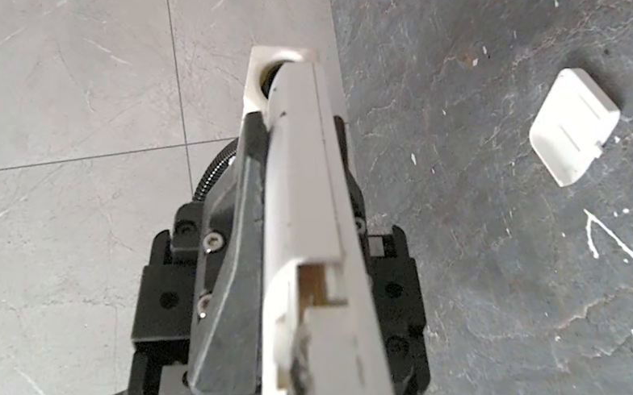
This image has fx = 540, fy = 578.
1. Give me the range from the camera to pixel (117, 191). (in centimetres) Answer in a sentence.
The photo places pixel (117, 191) at a depth of 63.2 centimeters.
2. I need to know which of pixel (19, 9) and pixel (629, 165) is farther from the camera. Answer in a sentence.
In this photo, of pixel (19, 9) and pixel (629, 165), the more distant one is pixel (19, 9).
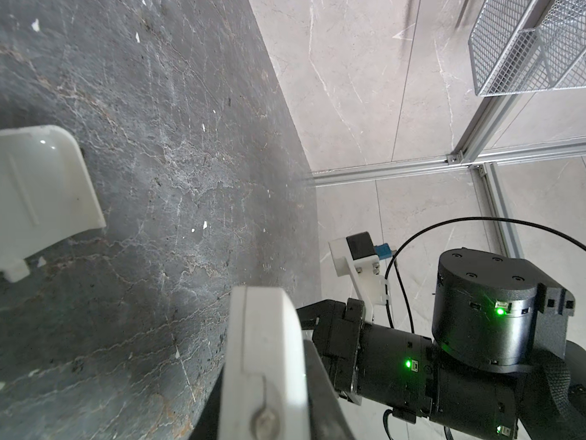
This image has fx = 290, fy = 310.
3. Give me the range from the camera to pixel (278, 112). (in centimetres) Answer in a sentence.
The photo places pixel (278, 112) at a depth of 45.6 centimeters.
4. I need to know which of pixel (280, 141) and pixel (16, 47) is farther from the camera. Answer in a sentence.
In this photo, of pixel (280, 141) and pixel (16, 47), the more distant one is pixel (280, 141).
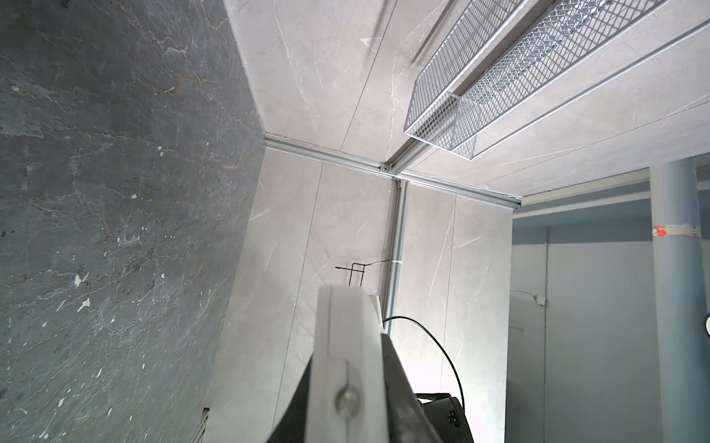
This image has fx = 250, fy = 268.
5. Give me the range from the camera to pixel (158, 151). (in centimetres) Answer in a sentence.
The photo places pixel (158, 151) at a depth of 25.6 centimeters.
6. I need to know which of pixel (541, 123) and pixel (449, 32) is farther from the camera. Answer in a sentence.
In this photo, of pixel (541, 123) and pixel (449, 32), the more distant one is pixel (541, 123).
